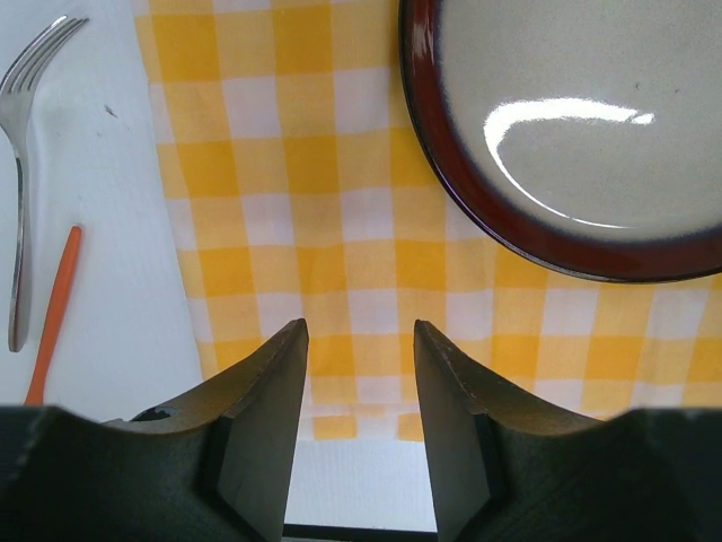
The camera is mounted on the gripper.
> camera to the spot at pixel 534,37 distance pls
Approximately 169 millimetres.
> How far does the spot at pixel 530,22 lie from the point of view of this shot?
That's 167 millimetres.
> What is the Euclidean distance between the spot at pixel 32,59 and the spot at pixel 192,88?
My estimate is 84 millimetres.
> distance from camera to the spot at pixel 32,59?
That's 203 millimetres.
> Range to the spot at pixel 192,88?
That's 189 millimetres.
